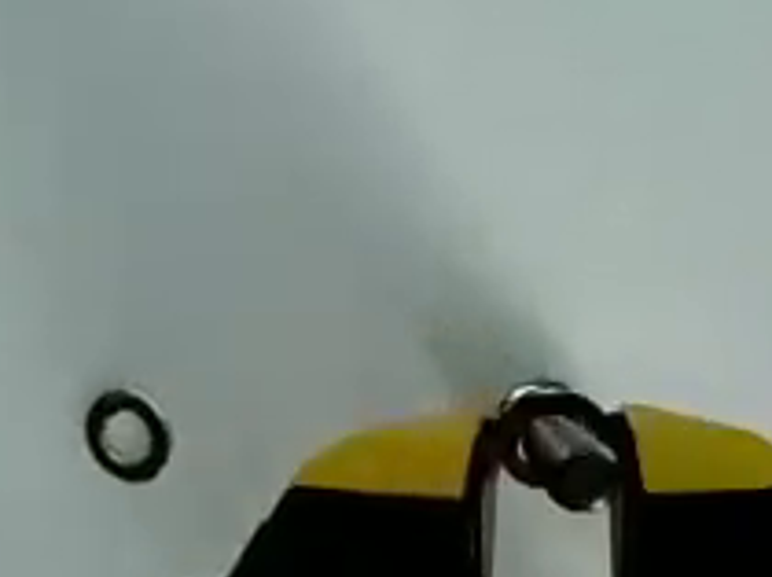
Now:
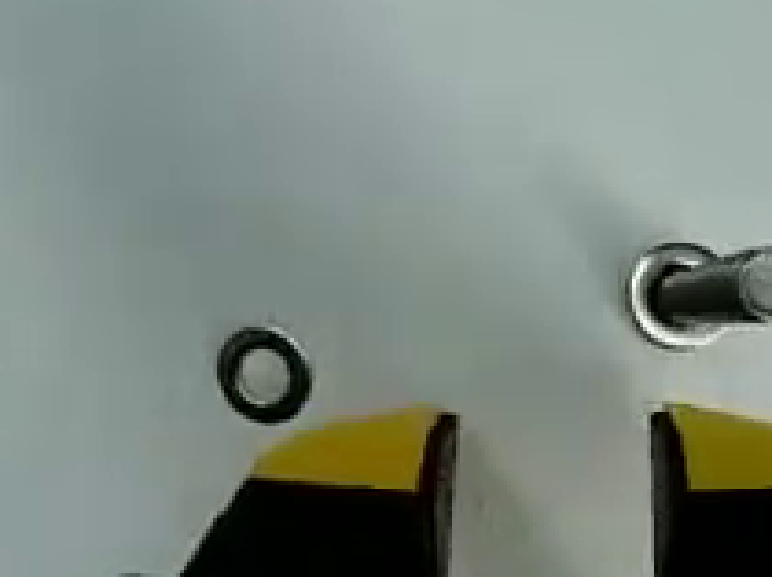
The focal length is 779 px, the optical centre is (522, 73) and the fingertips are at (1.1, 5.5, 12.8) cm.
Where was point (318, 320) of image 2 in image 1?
[189, 381]
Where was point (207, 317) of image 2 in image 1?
[86, 377]
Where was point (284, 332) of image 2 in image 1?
[146, 396]
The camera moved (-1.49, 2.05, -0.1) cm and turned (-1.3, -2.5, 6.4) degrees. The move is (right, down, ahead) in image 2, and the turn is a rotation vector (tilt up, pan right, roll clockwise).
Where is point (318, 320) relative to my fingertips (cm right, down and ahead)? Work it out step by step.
Match in image 1: (189, 381)
Lens distortion: too large to triangulate
Estimated depth ≈ 14.4 cm
Right of the camera ≈ -4.0 cm
Down from the camera ≈ 4.9 cm
From the fingertips = (right, down, depth) − fingertips = (-4.0, 4.9, 14.4) − (1.1, 5.5, 12.8) = (-5.1, -0.6, 1.6) cm
If I closed now, would that point be between the fingertips? no
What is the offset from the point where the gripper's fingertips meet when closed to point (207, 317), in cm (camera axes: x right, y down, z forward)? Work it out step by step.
Match in image 1: (86, 377)
Lens distortion: too large to triangulate
Estimated depth ≈ 14.3 cm
Right of the camera ≈ -6.4 cm
Down from the camera ≈ 5.0 cm
From the fingertips = (right, down, depth) − fingertips = (-6.4, 5.0, 14.3) − (1.1, 5.5, 12.8) = (-7.5, -0.5, 1.5) cm
If I closed now, would that point be between the fingertips? no
